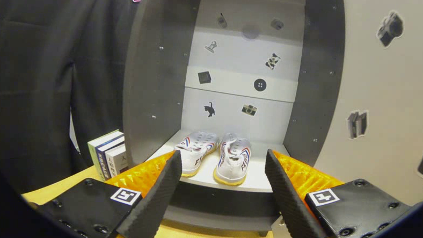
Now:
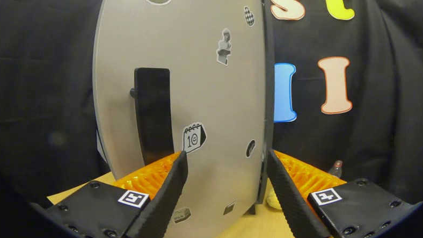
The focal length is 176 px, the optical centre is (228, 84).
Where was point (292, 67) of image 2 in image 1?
hidden
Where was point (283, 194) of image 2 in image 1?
on the gripper
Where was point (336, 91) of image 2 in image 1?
hidden
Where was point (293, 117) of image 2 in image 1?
hidden
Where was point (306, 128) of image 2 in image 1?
hidden
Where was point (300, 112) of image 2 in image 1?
hidden
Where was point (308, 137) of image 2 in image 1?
hidden
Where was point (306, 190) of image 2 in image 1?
on the gripper
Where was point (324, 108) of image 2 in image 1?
hidden
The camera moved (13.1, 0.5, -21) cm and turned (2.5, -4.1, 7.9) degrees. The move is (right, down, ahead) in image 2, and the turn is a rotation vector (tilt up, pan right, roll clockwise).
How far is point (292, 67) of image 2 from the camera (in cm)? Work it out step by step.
Same point in image 1: hidden, so can't triangulate
Depth ≈ 74.2 cm
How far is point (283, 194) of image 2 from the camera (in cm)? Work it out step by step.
Same point in image 1: it moves with the camera, so can't triangulate
Depth ≈ 9.3 cm
